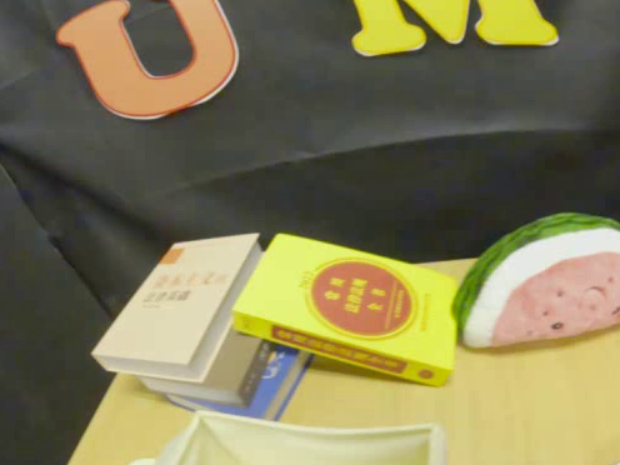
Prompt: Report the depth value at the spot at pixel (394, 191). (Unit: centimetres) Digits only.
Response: 69.8

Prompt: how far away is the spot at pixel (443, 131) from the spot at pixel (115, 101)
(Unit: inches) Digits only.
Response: 23.0

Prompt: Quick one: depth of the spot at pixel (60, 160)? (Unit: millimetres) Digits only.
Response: 696

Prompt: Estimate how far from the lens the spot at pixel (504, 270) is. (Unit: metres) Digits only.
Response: 0.413

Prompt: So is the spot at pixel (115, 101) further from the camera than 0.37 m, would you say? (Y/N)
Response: Y

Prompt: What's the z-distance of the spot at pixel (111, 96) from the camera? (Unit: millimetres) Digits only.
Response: 662

